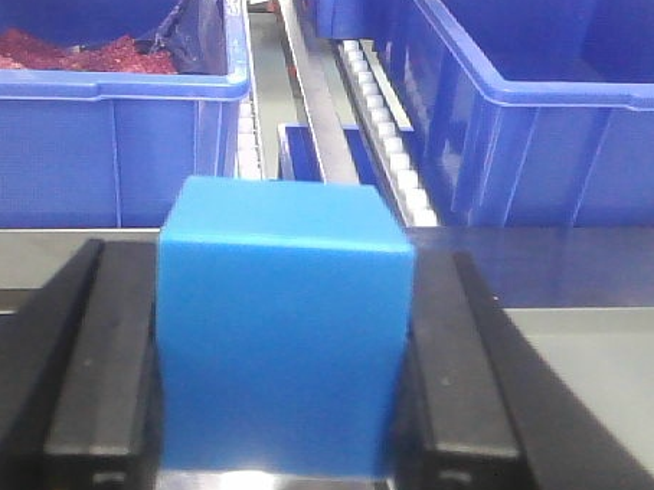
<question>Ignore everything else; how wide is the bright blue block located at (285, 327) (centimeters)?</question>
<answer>3.3 centimeters</answer>
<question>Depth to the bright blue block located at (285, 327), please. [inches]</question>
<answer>3.7 inches</answer>
